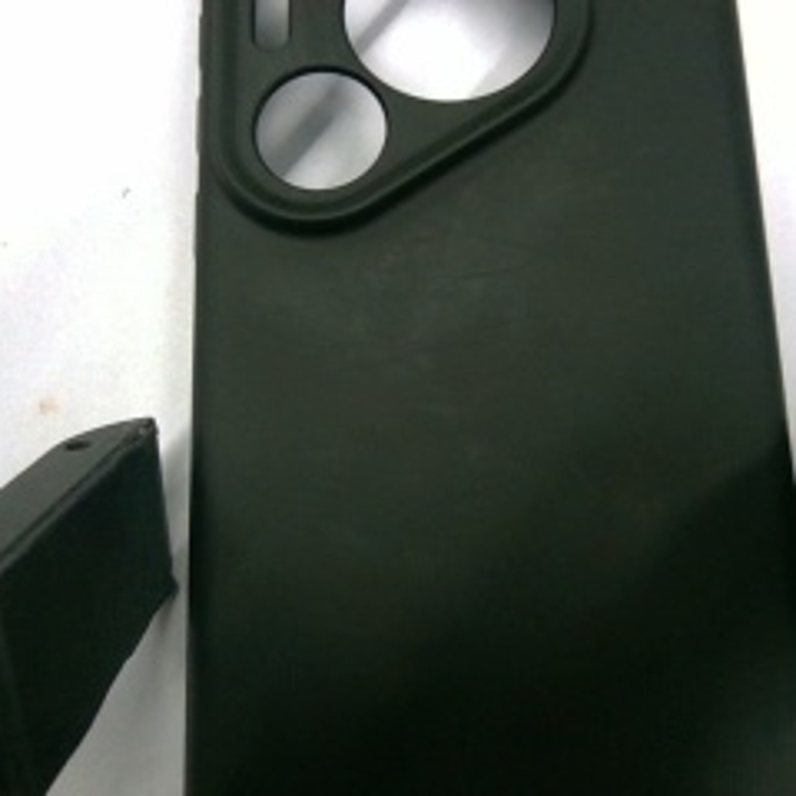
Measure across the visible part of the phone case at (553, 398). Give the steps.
Real span ~ 7.0 cm
Endpoints: (197, 398), (781, 398)
Span in the image = 781 - 197 = 584 px
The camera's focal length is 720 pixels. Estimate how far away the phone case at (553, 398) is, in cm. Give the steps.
Depth = focal length * real span / span in the image = 720 * 7.0 / 584 = 8.6 cm
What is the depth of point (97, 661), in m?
0.070
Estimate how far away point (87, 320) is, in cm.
10.7
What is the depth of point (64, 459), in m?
0.077
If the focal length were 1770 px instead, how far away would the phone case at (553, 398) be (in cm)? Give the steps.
Depth = focal length * real span / span in the image = 1770 * 7.0 / 584 = 21.2 cm
